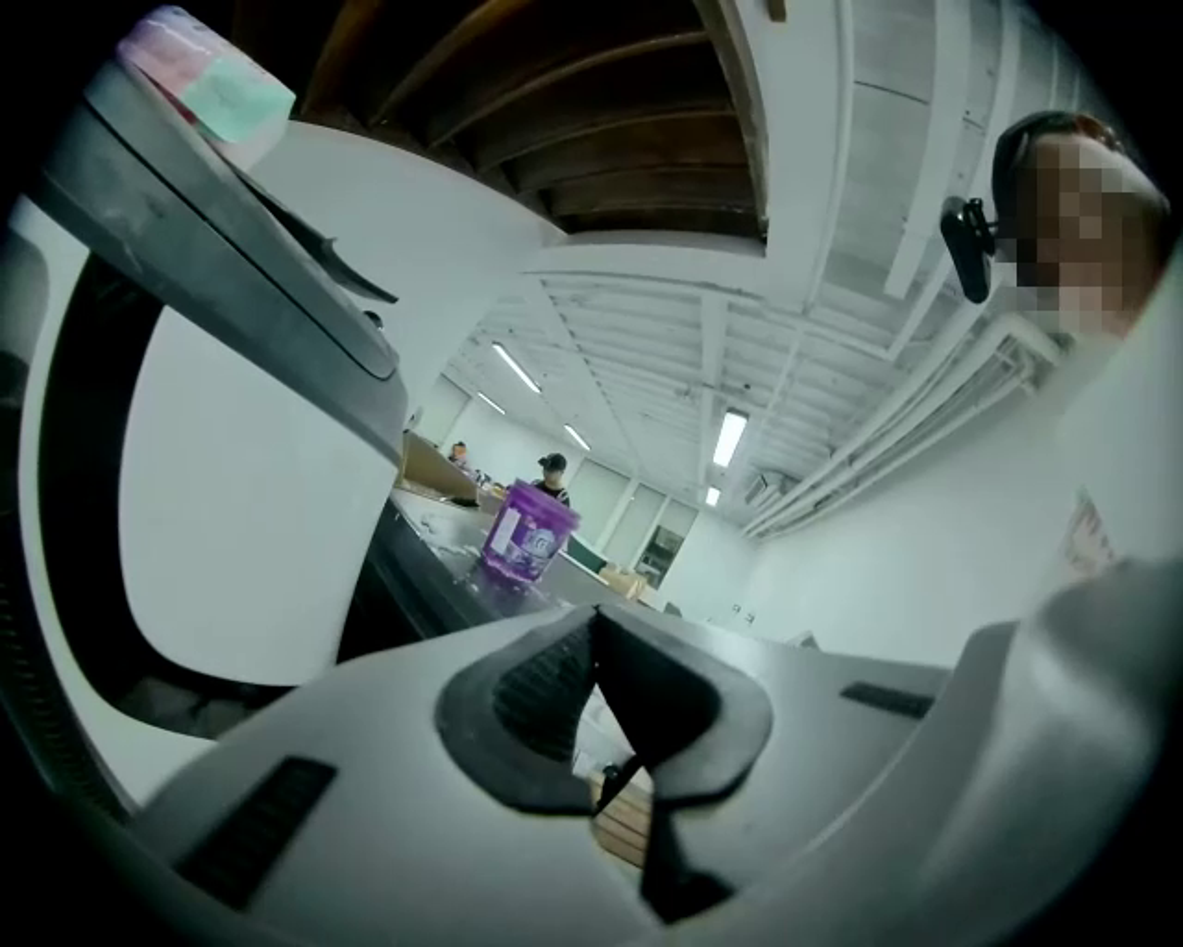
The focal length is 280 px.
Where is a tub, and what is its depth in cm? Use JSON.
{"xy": [525, 539], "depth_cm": 49.2}
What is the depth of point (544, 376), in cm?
401.9
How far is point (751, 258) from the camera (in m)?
0.998
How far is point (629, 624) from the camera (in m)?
0.091
